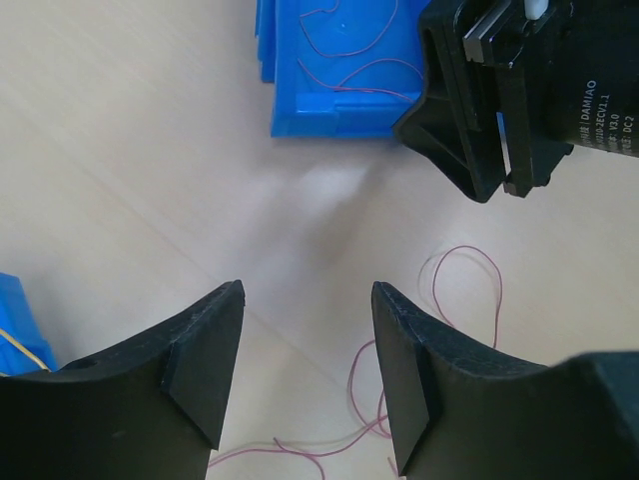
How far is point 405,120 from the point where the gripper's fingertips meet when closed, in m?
0.120

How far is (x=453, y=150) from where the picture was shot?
0.650 ft

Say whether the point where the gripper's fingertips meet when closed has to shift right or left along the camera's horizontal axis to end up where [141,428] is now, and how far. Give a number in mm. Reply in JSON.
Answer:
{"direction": "left", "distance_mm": 26}

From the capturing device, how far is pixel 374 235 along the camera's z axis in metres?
0.294

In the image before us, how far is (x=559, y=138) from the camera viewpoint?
15.0 cm

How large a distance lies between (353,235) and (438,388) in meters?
0.225

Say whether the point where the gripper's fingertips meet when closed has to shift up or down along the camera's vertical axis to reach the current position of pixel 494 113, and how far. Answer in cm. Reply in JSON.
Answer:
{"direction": "up", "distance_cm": 6.8}

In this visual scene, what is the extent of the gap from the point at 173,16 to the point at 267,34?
9.3cm

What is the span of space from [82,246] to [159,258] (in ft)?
0.156

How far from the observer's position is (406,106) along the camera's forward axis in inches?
10.36

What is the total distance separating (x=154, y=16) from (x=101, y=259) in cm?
19.0

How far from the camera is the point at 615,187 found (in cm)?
35.8

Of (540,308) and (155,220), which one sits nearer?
(155,220)

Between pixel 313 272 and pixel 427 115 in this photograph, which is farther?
pixel 313 272

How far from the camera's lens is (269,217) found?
27.9 centimetres

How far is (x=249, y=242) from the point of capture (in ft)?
0.893

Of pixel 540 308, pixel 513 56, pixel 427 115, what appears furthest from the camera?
pixel 540 308

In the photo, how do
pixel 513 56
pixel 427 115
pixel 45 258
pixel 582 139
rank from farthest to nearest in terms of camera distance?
pixel 45 258 → pixel 427 115 → pixel 582 139 → pixel 513 56

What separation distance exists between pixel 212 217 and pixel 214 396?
177mm

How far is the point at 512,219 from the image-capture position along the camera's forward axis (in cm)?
32.4

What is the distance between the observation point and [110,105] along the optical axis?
27.3 cm

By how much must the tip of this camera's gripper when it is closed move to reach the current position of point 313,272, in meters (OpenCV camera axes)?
(-0.001, 0.003, 0.128)

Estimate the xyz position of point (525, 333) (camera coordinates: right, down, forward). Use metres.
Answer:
(0.159, 0.069, 0.303)

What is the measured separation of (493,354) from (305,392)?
0.654ft

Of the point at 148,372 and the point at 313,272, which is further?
the point at 313,272

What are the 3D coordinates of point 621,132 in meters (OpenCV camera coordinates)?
(0.099, -0.037, 0.127)

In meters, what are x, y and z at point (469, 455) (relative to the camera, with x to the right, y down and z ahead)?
(0.023, 0.033, 0.061)
